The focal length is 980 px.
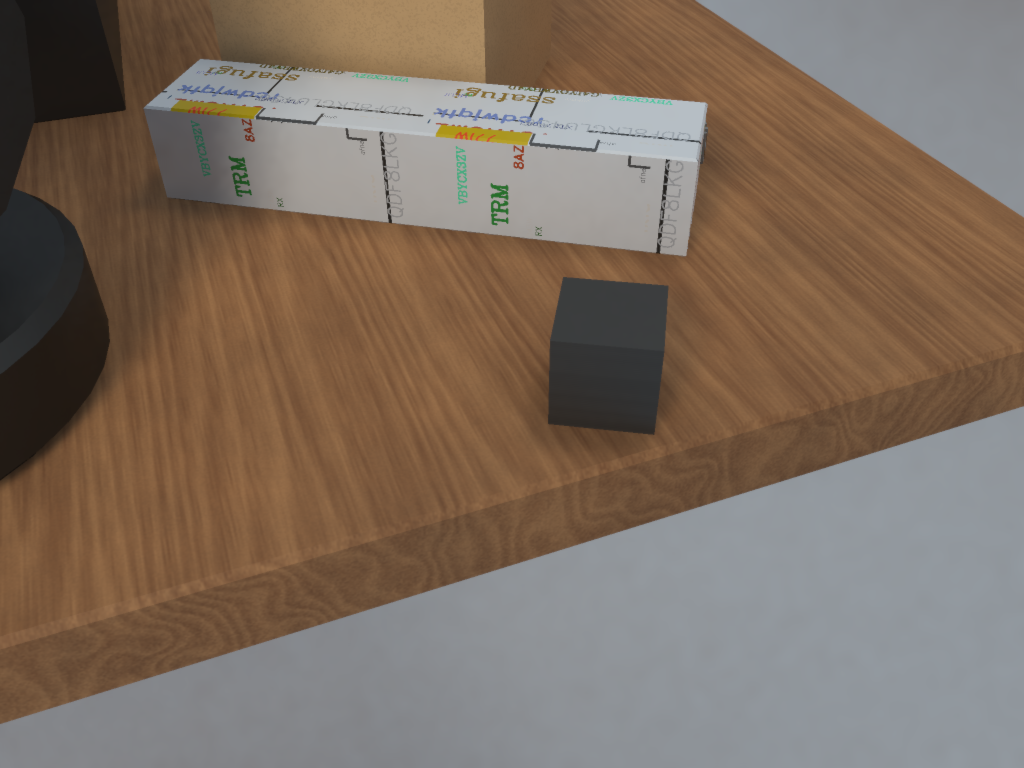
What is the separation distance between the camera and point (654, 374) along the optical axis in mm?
254

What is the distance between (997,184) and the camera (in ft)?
7.361

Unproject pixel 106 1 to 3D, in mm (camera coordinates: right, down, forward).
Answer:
(-186, -175, 449)

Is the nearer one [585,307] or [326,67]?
[585,307]

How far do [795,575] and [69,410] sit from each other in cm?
127.5

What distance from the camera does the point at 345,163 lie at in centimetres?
33.9

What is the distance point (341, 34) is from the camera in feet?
1.188

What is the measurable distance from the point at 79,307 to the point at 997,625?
1362 millimetres

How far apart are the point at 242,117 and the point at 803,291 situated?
0.198 metres

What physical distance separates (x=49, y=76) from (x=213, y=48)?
0.092 m

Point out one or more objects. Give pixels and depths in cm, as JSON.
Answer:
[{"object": "block", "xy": [607, 355], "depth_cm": 25.2}]

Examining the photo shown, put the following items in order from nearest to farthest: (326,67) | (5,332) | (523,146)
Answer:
1. (5,332)
2. (523,146)
3. (326,67)

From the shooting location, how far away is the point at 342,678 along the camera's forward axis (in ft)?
4.187

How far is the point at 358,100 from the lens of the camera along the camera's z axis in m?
0.345

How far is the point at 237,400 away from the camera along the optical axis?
0.917 feet

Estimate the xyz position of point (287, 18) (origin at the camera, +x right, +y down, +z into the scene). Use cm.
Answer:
(-8.3, -13.6, 36.3)

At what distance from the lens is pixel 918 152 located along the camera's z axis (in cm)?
39.0

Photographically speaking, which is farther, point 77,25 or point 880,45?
point 880,45
